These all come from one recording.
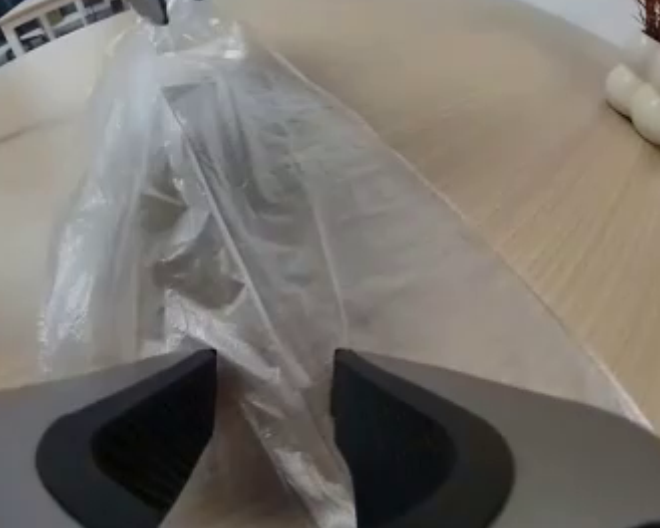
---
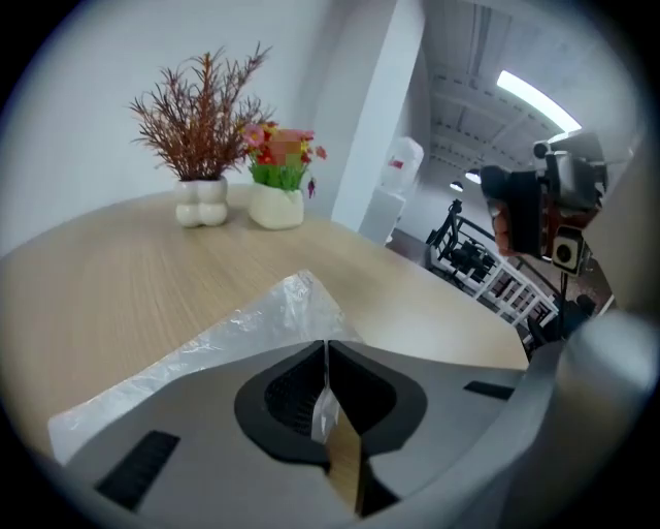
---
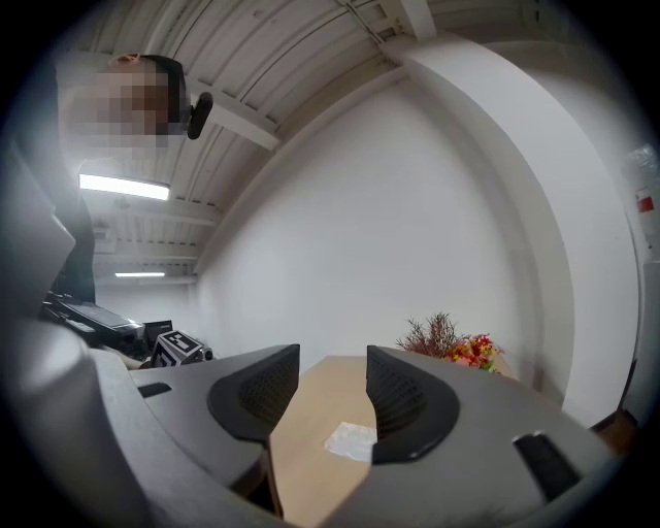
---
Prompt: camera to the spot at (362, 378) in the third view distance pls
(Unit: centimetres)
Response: 65.0

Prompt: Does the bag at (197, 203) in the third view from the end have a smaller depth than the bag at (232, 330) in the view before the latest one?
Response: No.

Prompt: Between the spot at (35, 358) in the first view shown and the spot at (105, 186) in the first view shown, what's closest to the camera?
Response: spot at (35, 358) in the first view shown

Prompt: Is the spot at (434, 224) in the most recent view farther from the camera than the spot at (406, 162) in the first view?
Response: Yes.

